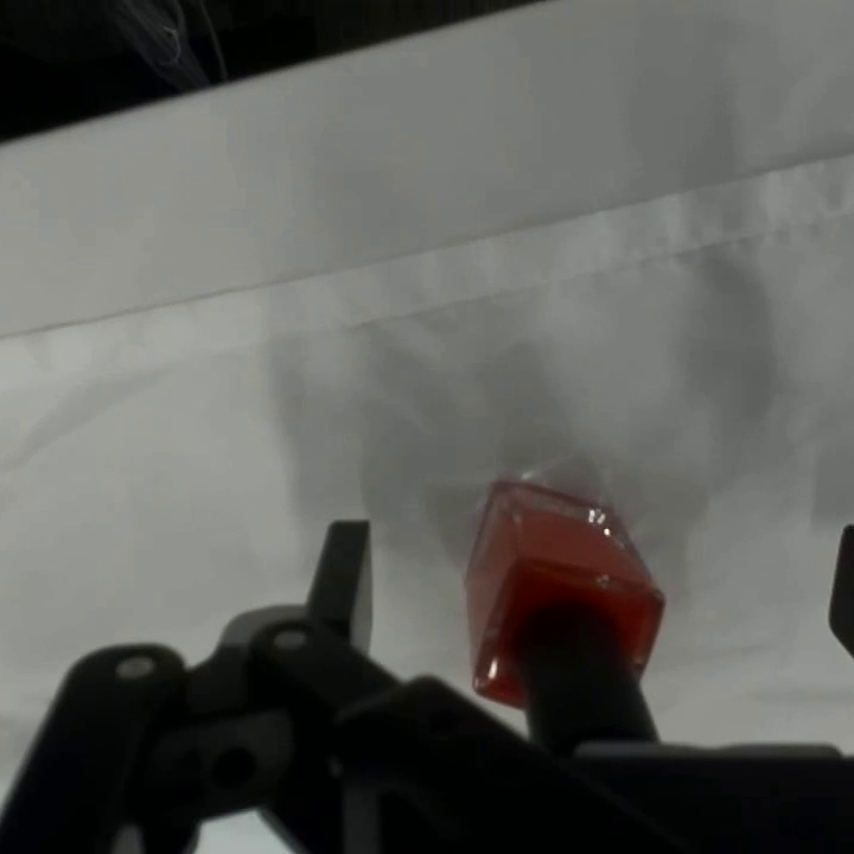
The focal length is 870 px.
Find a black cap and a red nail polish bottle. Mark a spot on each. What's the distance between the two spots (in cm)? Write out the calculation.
Black cap: pixel (586, 699), depth ≈ 11.9 cm
Red nail polish bottle: pixel (568, 558), depth ≈ 14.7 cm
Offset across the image ≈ 1.5 cm
Depth offset = 14.7 - 11.9 = 2.8 cm
Total distance = sqrt(offset across the image^2 + depth offset^2) = sqrt(1.5^2 + 2.8^2) = 3.2 cm
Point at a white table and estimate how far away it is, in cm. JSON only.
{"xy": [94, 475], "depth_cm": 18.2}
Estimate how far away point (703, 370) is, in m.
0.177
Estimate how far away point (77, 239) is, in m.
0.170
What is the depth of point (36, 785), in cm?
8.8
